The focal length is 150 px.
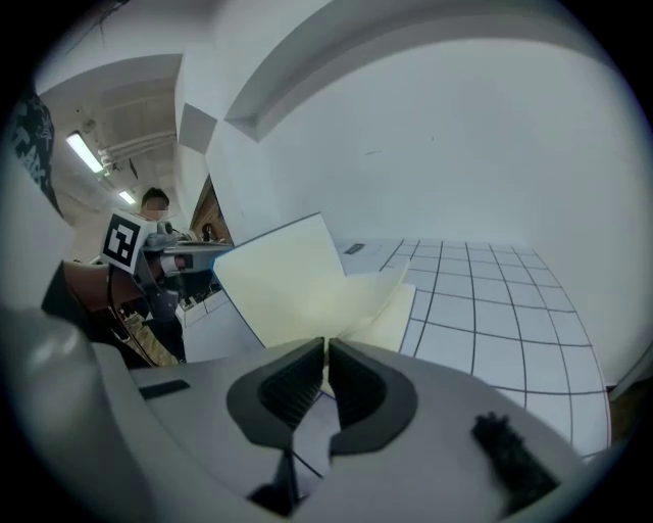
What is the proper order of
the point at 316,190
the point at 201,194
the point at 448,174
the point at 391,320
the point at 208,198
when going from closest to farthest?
the point at 391,320
the point at 448,174
the point at 316,190
the point at 201,194
the point at 208,198

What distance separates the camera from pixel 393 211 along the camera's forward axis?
45.4 centimetres

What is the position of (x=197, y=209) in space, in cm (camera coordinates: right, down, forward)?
(-211.0, -82.8, 197.2)

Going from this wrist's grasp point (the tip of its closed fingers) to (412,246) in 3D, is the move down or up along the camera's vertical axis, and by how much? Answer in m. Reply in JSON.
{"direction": "up", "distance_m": 0.095}

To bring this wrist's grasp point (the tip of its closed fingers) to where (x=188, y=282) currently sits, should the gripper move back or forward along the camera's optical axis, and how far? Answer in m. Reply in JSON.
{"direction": "forward", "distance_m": 0.081}

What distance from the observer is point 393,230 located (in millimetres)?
482

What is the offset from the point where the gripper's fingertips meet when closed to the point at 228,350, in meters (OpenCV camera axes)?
(-0.162, 0.098, 0.105)

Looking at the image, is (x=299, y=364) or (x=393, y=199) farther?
(x=393, y=199)

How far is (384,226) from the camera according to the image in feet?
1.623

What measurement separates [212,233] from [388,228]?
8.140ft

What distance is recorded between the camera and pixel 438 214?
0.371m

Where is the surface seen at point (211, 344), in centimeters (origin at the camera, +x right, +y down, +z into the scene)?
(-21.9, 15.7, 22.7)

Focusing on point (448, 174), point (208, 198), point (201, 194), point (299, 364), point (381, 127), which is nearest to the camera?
point (299, 364)

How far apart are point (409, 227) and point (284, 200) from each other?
1.985ft

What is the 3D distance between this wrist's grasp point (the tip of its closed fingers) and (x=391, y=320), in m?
0.136

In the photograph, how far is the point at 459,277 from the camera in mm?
242

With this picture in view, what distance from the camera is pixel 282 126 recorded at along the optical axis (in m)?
0.532

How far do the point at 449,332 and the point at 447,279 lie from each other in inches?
5.01

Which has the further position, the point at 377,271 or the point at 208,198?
the point at 208,198

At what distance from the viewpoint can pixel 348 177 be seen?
48.8cm

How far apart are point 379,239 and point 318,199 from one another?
0.973ft

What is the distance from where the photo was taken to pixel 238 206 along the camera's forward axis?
2.251ft

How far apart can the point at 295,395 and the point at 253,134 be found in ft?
3.318

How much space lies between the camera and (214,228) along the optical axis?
1957 millimetres

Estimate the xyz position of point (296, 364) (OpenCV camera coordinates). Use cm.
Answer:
(-1.7, 5.5, 7.2)

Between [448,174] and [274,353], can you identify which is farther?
[448,174]

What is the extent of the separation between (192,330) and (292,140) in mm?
741
